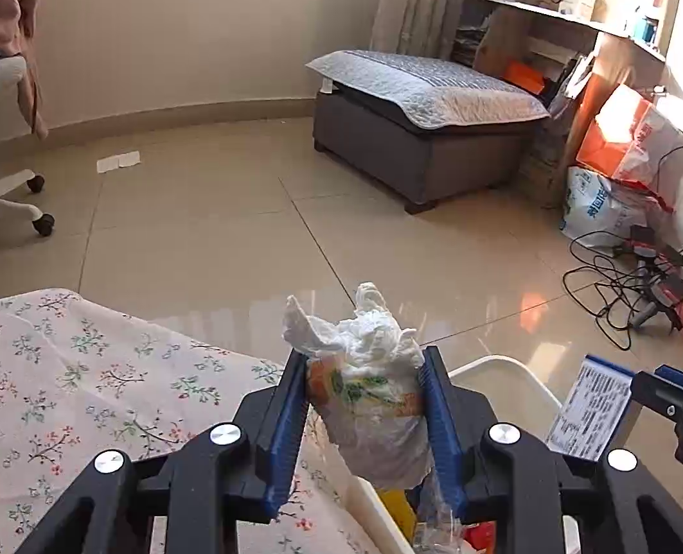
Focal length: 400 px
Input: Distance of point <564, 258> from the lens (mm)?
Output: approx. 1053 mm
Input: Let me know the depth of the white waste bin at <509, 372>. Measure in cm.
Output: approx. 39.6 cm
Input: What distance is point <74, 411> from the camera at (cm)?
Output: approx. 29.4 cm
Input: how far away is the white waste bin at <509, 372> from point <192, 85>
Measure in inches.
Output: approx. 64.0 in
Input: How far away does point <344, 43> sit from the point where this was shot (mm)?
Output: approx. 1571 mm
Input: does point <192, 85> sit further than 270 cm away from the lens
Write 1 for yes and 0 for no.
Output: 0
